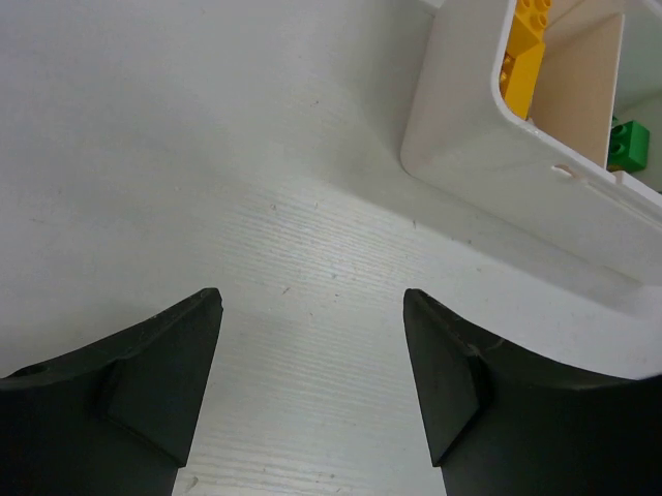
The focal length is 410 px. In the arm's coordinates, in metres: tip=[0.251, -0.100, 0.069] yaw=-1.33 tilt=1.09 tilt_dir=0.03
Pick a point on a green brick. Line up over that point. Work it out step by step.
Green brick: at (628, 144)
Spot straight below the gripper: (273, 303)
Offset right in the picture ~ 0.243 m
Offset up in the picture ~ 0.113 m
Picture right, in the arm's axes = (cos(yaw), sin(yaw)) = (cos(-1.33), sin(-1.33)) = (0.238, -0.971)
Picture up, in the arm's axes = (-sin(yaw), cos(yaw)) = (0.971, 0.238)
Move = offset right * picture right + offset up * picture up = 0.243 * (0.238, -0.971) + 0.113 * (0.971, 0.238) = (0.168, -0.209) m
Goal = tip + move = (0.251, -0.100) + (0.168, -0.209) = (0.419, -0.309) m
Length of the move = sqrt(0.168**2 + (-0.209)**2) = 0.268 m
Lined up before the move (within 0.02 m)? 0.268 >= 0.02, so no
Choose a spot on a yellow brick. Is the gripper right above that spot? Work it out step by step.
Yellow brick: at (530, 21)
Spot straight below the gripper: (273, 303)
Offset right in the picture ~ 0.134 m
Offset up in the picture ~ 0.163 m
Picture right, in the arm's axes = (cos(yaw), sin(yaw)) = (cos(-1.33), sin(-1.33)) = (0.238, -0.971)
Picture up, in the arm's axes = (-sin(yaw), cos(yaw)) = (0.971, 0.238)
Move = offset right * picture right + offset up * picture up = 0.134 * (0.238, -0.971) + 0.163 * (0.971, 0.238) = (0.190, -0.091) m
Goal = tip + move = (0.251, -0.100) + (0.190, -0.091) = (0.441, -0.191) m
Length of the move = sqrt(0.190**2 + (-0.091)**2) = 0.211 m
Lined up (within 0.02 m)? 0.211 >= 0.02, so no
